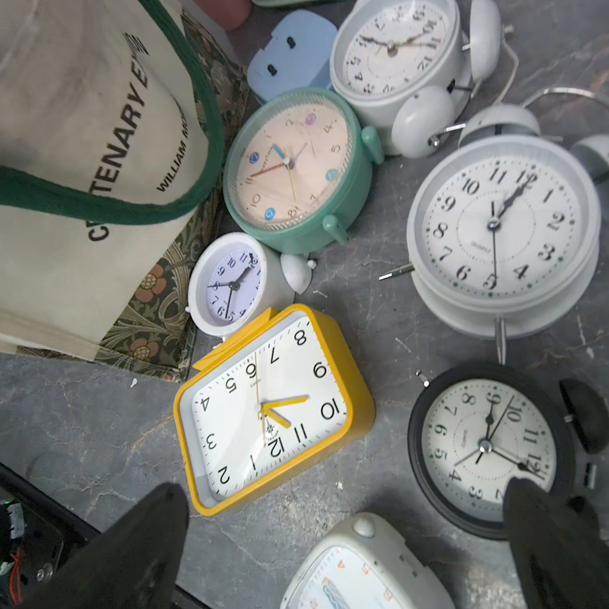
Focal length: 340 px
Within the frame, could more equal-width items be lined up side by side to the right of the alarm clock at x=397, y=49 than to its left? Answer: No.
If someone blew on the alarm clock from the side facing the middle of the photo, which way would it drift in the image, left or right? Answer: Right.
